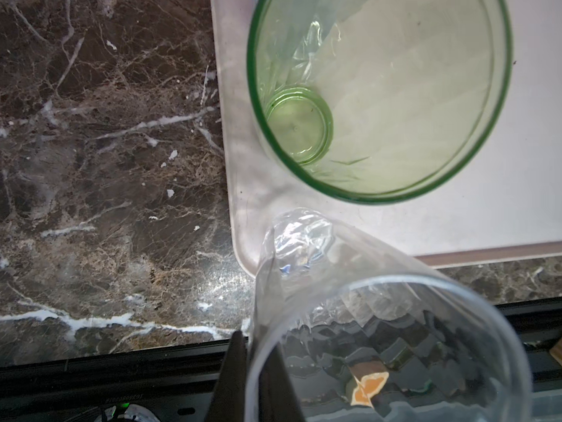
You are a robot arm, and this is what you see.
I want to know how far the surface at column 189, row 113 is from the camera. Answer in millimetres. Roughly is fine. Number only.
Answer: 206
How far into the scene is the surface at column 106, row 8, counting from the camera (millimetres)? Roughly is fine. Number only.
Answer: 185
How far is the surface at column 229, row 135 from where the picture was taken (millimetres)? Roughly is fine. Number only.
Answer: 206
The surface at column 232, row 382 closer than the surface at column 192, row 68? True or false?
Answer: True
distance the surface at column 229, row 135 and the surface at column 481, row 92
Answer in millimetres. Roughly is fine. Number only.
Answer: 160
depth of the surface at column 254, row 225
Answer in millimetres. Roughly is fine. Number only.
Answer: 223
